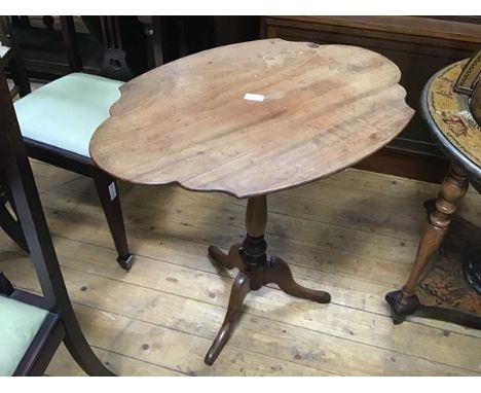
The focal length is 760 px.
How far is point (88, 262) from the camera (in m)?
2.480
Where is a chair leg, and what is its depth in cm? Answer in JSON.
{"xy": [113, 216], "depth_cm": 235.4}
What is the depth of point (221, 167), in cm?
174.7
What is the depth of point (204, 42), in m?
2.842
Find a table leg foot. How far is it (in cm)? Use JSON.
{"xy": [230, 316], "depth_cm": 221.7}
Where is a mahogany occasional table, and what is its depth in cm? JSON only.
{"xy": [254, 135], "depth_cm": 184.1}
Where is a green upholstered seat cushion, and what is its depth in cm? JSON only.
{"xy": [67, 110], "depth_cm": 227.6}
